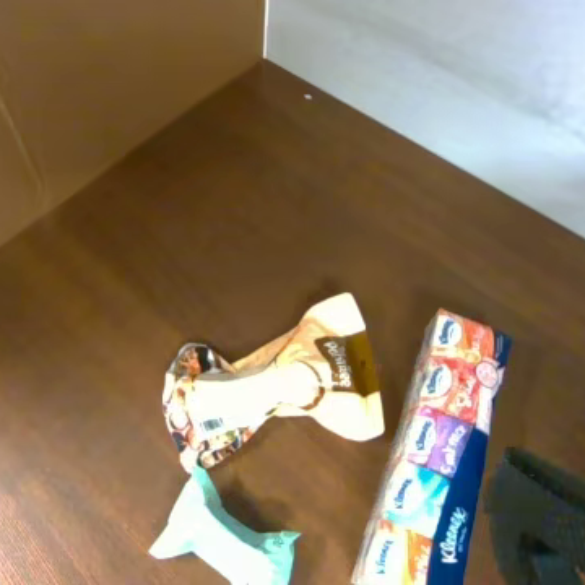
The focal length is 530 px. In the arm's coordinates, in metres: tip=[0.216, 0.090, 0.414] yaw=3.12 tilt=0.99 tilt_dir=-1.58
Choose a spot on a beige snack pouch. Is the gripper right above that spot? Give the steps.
Beige snack pouch: pixel (306, 376)
Where the gripper would land: (237, 580)
Error right in the picture ≈ 0.067 m
Error up in the picture ≈ 0.176 m
Picture right, in the arm's axes = (cos(yaw), sin(yaw)) = (cos(3.12), sin(3.12)) = (-1.000, 0.022)
Picture up, in the arm's axes = (-sin(yaw), cos(yaw)) = (-0.022, -1.000)
Move = error right × picture right + error up × picture up = 0.067 × (-1.000, 0.022) + 0.176 × (-0.022, -1.000) = (-0.071, -0.175) m
Goal = tip + move = (0.216, 0.090) + (-0.071, -0.175) = (0.145, -0.085) m
Distance to move = √((-0.071)² + (-0.175)²) = 0.189 m
Lined up (within 0.02 m)? 0.189 ≥ 0.02, so no
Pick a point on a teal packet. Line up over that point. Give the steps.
Teal packet: pixel (249, 554)
Where the gripper would land: (237, 580)
Error right in the picture ≈ 0.011 m
Error up in the picture ≈ 0.016 m
Picture right, in the arm's axes = (cos(yaw), sin(yaw)) = (cos(3.12), sin(3.12)) = (-1.000, 0.022)
Picture up, in the arm's axes = (-sin(yaw), cos(yaw)) = (-0.022, -1.000)
Move = error right × picture right + error up × picture up = 0.011 × (-1.000, 0.022) + 0.016 × (-0.022, -1.000) = (-0.011, -0.016) m
Goal = tip + move = (0.216, 0.090) + (-0.011, -0.016) = (0.205, 0.074) m
Distance to move = √((-0.011)² + (-0.016)²) = 0.019 m
Lined up before moving (within 0.02 m)? 0.019 < 0.02, so yes
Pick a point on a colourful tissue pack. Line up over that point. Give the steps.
Colourful tissue pack: pixel (421, 519)
Where the gripper would land: (237, 580)
Error right in the picture ≈ 0.153 m
Error up in the picture ≈ 0.043 m
Picture right, in the arm's axes = (cos(yaw), sin(yaw)) = (cos(3.12), sin(3.12)) = (-1.000, 0.022)
Picture up, in the arm's axes = (-sin(yaw), cos(yaw)) = (-0.022, -1.000)
Move = error right × picture right + error up × picture up = 0.153 × (-1.000, 0.022) + 0.043 × (-0.022, -1.000) = (-0.154, -0.040) m
Goal = tip + move = (0.216, 0.090) + (-0.154, -0.040) = (0.062, 0.050) m
Distance to move = √((-0.154)² + (-0.040)²) = 0.159 m
Lined up before moving (within 0.02 m)? 0.159 ≥ 0.02, so no
